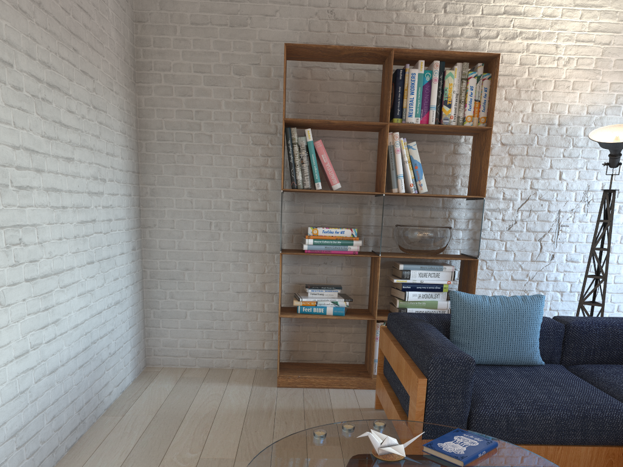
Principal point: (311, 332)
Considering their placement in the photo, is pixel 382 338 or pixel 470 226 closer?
pixel 382 338

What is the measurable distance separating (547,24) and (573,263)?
166 cm

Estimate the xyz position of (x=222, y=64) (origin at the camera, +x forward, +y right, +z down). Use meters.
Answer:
(3.58, -0.60, -1.81)

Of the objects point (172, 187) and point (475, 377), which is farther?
point (172, 187)

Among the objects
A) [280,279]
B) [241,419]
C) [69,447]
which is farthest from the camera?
[280,279]

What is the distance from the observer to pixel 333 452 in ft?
5.92

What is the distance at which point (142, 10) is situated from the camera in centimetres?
349

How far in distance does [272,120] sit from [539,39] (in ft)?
6.21

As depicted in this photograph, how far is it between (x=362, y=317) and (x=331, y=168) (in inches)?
39.4

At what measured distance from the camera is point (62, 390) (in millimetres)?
2554

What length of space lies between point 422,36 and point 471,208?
1196 millimetres

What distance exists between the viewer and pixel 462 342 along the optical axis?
2.88 m

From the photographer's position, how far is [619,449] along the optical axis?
2.35 meters

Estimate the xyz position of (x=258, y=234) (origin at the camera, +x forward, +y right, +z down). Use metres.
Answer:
(3.84, -0.39, -0.71)

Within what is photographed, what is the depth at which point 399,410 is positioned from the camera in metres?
2.69

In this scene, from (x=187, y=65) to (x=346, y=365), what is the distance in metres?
2.36

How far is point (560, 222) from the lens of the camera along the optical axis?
3895 mm

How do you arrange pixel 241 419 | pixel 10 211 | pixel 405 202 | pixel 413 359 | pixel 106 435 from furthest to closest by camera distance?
pixel 405 202 → pixel 241 419 → pixel 106 435 → pixel 413 359 → pixel 10 211

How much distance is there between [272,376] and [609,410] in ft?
7.36

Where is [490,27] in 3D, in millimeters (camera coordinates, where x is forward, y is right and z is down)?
(3578, 1205, -2060)

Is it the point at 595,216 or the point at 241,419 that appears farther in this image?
the point at 595,216

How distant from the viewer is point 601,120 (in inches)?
147

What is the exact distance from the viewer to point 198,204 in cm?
378
